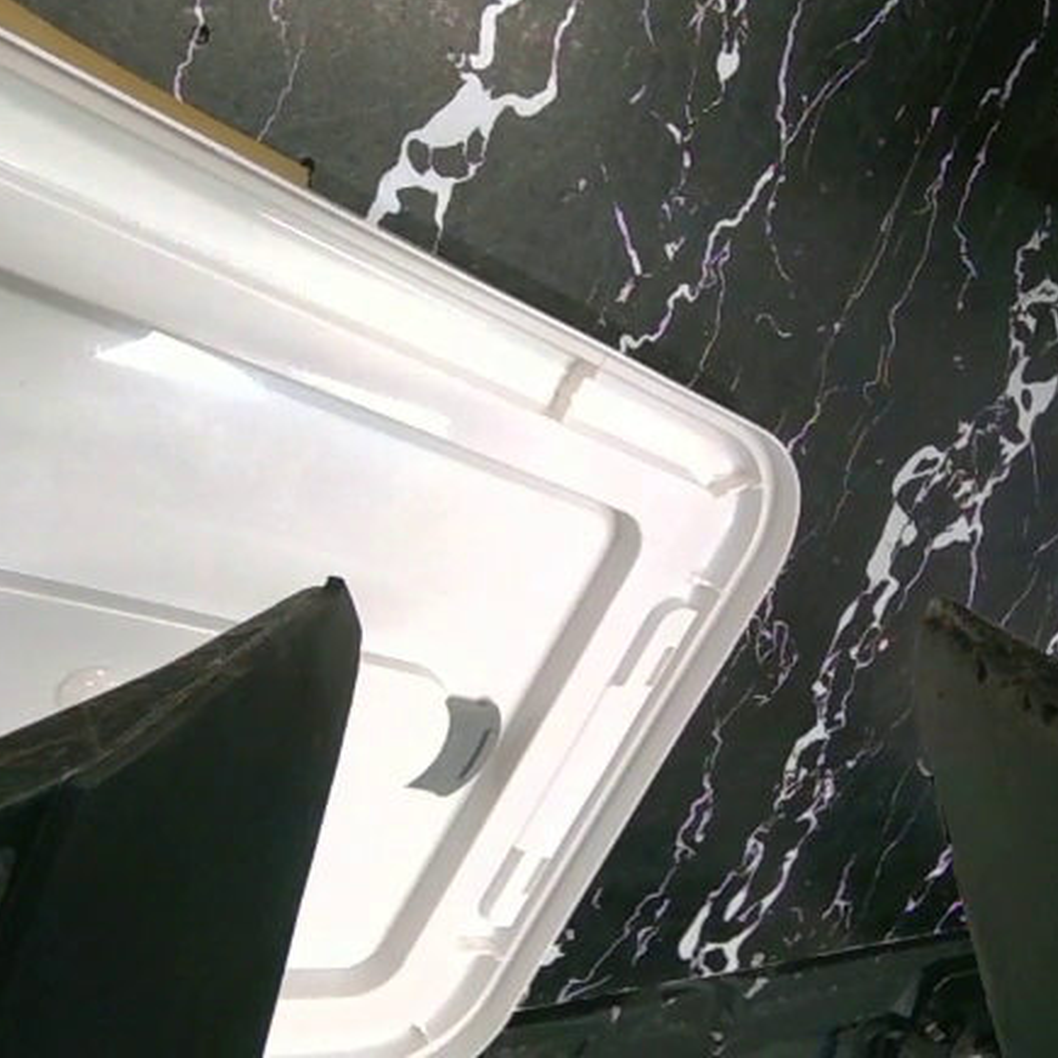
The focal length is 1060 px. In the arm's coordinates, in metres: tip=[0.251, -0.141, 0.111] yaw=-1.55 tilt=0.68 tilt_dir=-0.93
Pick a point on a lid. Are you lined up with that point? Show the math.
Lid: pixel (64, 395)
Where the gripper would land if lowered vertically: (394, 398)
Gap right in the image: about -0.058 m
Gap up in the image: about 0.013 m
Image right, in the arm's axes = (cos(yaw), sin(yaw)) = (cos(-1.55), sin(-1.55)) = (0.021, -1.000)
Image up, in the arm's axes = (-sin(yaw), cos(yaw)) = (1.000, 0.021)
Move = gap right * image right + gap up * image up = -0.058 * (0.021, -1.000) + 0.013 * (1.000, 0.021) = (0.012, 0.058) m
New position = tip + move = (0.251, -0.141) + (0.012, 0.058) = (0.263, -0.083) m
Length of the move = sqrt(0.012^2 + 0.058^2) = 0.059 m
Lined up (within 0.02 m)? 0.059 >= 0.02, so no
